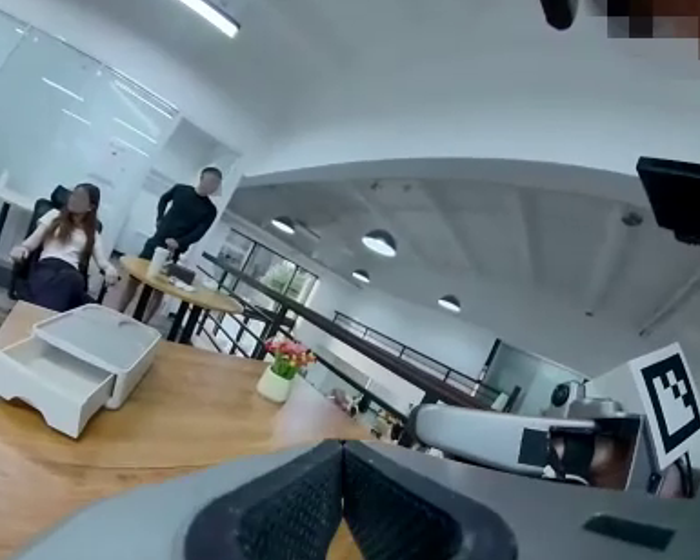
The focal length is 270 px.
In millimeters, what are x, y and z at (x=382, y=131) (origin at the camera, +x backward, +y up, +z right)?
(-2043, 1171, 262)

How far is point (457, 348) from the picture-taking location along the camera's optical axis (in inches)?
226.02

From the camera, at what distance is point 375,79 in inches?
96.92

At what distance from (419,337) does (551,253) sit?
10.653ft

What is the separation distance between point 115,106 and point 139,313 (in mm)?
2441

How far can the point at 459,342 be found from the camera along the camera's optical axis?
5775mm

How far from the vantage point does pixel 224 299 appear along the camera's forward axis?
6.509 feet

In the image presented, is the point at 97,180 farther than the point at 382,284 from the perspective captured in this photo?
No

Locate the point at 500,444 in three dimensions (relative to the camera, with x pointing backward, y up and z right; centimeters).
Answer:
(-11.3, -8.0, 7.6)

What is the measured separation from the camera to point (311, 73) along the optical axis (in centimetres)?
291.8

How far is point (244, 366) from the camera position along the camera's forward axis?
35.07 inches

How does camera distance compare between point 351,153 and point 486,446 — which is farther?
point 351,153

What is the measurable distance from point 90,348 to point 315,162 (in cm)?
242.5

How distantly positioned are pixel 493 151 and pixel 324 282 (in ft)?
19.249

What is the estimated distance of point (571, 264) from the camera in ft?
12.769

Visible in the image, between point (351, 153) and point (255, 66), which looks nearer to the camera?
point (351, 153)

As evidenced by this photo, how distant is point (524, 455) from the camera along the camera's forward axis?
108 mm

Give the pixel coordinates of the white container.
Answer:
(77, 366)
